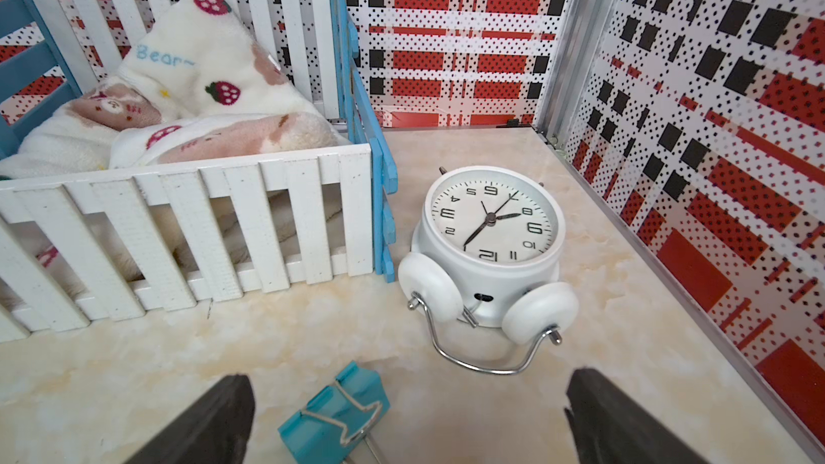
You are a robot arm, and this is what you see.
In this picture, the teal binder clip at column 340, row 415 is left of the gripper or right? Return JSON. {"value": "left"}
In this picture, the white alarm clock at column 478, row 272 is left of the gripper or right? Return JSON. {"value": "right"}
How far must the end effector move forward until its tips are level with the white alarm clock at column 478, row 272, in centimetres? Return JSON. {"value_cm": 11}
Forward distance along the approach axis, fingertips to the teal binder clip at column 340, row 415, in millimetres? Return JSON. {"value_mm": 46}
